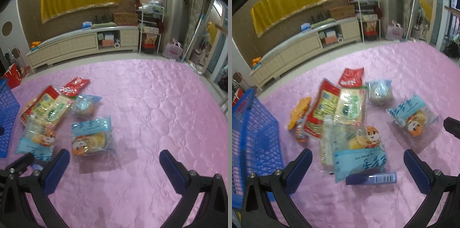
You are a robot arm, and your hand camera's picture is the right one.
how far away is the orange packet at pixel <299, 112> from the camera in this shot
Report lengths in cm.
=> Approx. 23.4 centimetres.
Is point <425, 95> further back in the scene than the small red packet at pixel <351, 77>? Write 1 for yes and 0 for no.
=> 0
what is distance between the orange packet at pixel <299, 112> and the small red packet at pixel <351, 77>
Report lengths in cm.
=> Approx. 16.1 centimetres.
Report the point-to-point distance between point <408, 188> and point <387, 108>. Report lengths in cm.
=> Approx. 16.6 centimetres.
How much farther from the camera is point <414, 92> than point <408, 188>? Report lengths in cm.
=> Approx. 9.7 centimetres.
